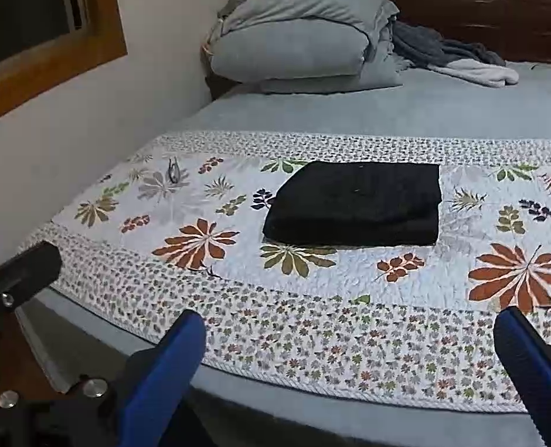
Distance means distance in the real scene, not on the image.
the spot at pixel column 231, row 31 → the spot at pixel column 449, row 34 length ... 123.4 cm.
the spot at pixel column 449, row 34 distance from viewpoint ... 167.9 cm.
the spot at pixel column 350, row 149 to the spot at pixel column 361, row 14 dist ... 67.1 cm.
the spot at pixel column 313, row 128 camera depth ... 116.1 cm.
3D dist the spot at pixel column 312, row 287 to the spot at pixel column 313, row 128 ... 71.8 cm.
